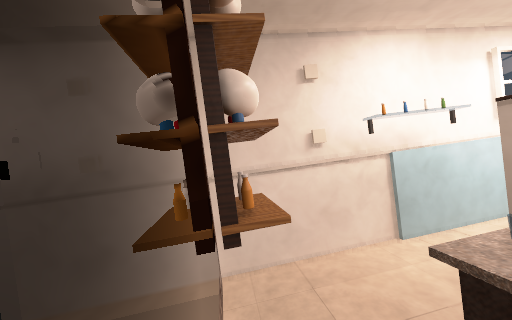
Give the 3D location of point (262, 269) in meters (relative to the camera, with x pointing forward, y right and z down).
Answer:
(2.670, 0.083, 1.399)

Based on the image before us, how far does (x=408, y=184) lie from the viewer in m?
2.962

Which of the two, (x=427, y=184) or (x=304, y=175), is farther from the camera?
(x=427, y=184)

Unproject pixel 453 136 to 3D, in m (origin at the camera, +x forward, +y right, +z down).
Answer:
(3.190, 3.015, -0.359)

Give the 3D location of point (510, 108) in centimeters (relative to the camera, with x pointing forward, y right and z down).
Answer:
(137.7, 167.7, -33.9)

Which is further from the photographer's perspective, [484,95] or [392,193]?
[484,95]

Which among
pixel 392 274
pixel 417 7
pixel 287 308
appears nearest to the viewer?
pixel 287 308

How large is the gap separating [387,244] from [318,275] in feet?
3.987

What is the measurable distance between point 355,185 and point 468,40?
294.1 cm

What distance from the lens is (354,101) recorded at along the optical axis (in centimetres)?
291.6

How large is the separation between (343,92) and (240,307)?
2865 mm

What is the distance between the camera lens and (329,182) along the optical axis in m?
2.848

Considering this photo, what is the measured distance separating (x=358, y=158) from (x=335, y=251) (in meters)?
1.321

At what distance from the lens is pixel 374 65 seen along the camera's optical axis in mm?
2970

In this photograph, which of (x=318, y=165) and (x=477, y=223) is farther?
(x=477, y=223)

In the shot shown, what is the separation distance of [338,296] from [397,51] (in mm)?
3314

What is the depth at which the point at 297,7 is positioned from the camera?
7.507 ft

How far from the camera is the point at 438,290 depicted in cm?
192.3

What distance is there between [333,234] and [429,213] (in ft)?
4.847

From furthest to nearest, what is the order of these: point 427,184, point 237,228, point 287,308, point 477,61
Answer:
point 477,61, point 427,184, point 287,308, point 237,228

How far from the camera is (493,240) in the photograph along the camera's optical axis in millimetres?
1049

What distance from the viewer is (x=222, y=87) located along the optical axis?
0.963m

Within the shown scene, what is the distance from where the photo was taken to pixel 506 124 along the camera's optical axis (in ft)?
4.614
